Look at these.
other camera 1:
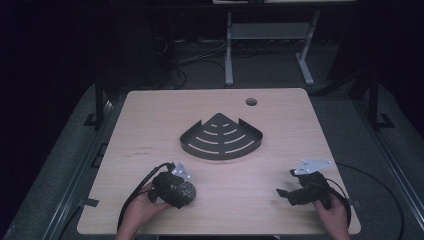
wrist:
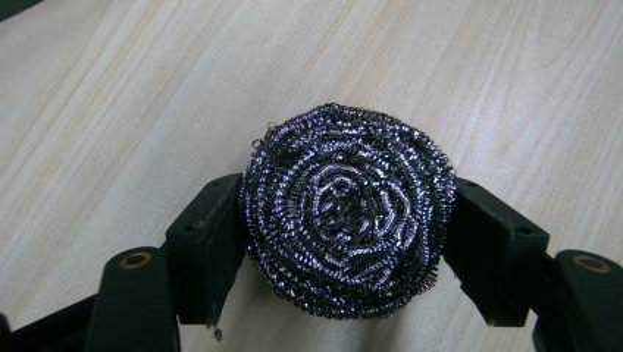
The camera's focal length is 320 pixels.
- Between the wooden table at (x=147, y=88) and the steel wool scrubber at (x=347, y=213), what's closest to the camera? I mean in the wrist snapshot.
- The steel wool scrubber.
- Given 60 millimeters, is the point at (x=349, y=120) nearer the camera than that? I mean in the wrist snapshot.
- No.
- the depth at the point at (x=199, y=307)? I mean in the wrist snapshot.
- Roughly 67 millimeters.
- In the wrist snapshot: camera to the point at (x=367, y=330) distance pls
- Roughly 109 millimeters.
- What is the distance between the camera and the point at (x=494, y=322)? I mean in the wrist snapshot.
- Roughly 72 millimeters.
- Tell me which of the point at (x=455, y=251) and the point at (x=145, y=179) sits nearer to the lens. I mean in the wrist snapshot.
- The point at (x=455, y=251).
